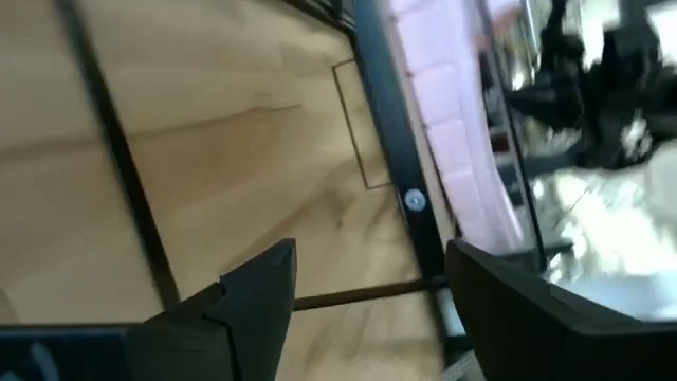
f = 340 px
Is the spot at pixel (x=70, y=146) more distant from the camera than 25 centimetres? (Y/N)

N.

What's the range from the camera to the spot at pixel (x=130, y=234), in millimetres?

182 millimetres.

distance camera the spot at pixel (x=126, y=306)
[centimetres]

17.1 centimetres.

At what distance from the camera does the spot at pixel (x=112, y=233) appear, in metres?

0.174 metres.

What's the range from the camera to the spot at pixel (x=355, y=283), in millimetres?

435 millimetres.

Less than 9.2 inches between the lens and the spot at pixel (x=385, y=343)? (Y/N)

N.

